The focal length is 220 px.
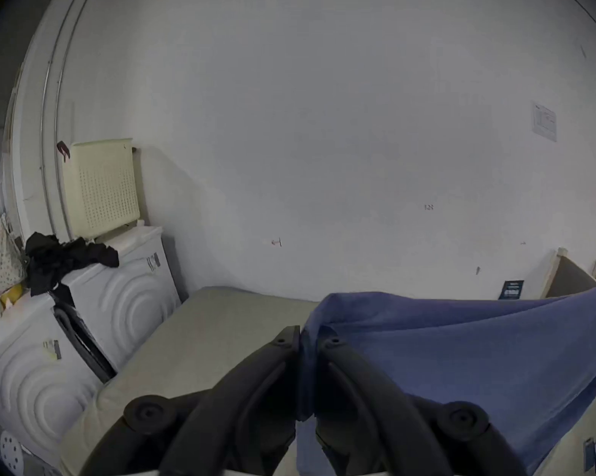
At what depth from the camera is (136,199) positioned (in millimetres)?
965

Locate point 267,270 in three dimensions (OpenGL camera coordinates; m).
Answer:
(-0.151, -0.156, -1.035)

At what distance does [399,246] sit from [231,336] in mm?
773

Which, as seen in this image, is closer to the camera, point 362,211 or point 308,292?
point 362,211

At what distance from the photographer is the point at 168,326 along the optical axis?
2.542 ft

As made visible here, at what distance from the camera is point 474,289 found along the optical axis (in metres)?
0.816

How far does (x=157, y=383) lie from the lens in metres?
0.516

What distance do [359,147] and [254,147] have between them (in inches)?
16.65

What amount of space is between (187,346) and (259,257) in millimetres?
519

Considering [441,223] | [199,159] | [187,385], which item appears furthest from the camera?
[199,159]

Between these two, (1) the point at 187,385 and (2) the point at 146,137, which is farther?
(2) the point at 146,137

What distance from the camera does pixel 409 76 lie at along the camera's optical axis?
596 mm

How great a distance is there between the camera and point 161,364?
1.940 ft

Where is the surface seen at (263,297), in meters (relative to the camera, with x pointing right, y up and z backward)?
(-0.170, -0.291, -1.023)

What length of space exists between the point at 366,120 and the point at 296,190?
39.4 cm

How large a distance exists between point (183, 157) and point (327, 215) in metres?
0.757

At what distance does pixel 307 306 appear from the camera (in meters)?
0.958

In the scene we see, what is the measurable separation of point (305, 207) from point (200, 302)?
66.8 centimetres

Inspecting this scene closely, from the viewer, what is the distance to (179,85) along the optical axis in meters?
0.794

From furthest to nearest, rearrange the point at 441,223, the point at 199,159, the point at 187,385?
1. the point at 199,159
2. the point at 441,223
3. the point at 187,385

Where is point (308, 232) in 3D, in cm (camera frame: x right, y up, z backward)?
(4.3, 2.4, -91.7)

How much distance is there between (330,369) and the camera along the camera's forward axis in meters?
0.077

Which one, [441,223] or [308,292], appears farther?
[308,292]
